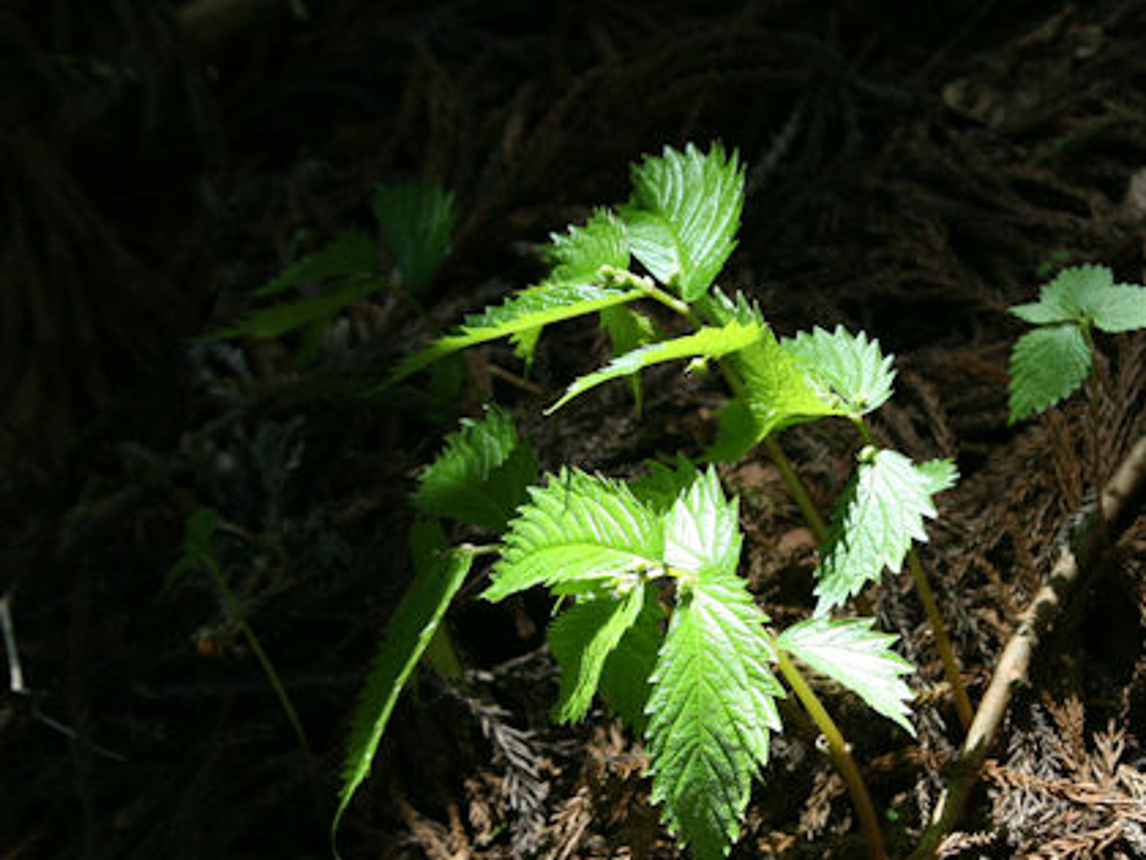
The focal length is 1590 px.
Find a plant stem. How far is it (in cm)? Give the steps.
Position in the image: (934, 615)
Edges: (860, 419), (972, 724)
Apparent size = sqrt((972 - 860)^2 + (724 - 419)^2) = 325 px
Real size: about 9.6 cm
Depth = focal length * real size / apparent size = 1590 * 9.6 / 325 = 47.0 cm
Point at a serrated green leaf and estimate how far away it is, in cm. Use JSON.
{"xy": [710, 716], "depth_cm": 38.8}
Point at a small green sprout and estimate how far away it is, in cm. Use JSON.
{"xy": [678, 517], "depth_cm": 42.7}
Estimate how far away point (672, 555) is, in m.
0.418
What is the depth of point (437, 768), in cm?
53.6
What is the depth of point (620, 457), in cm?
58.9
